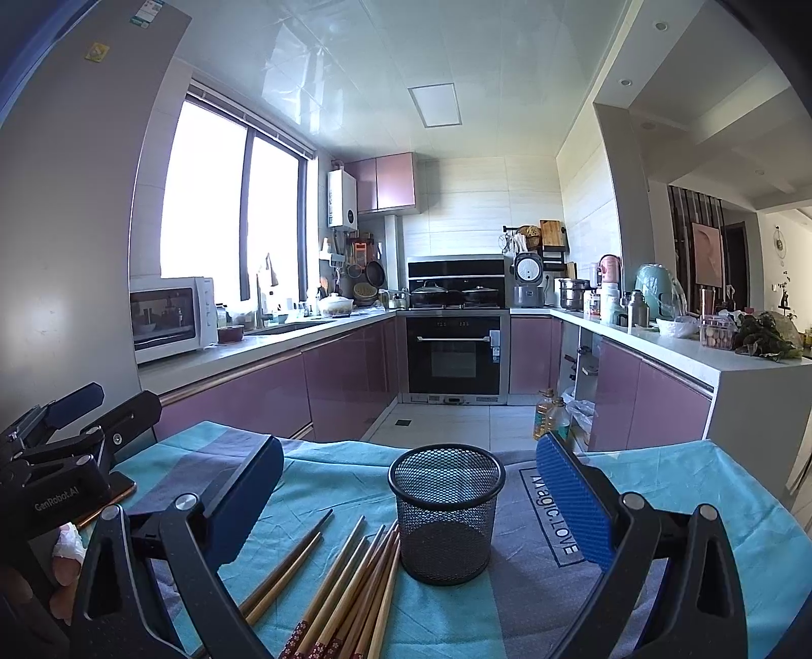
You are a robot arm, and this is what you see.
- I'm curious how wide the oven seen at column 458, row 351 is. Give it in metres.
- approximately 0.77 m
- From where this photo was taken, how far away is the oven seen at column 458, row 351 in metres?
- approximately 2.32 m
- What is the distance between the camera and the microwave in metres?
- approximately 0.72 m
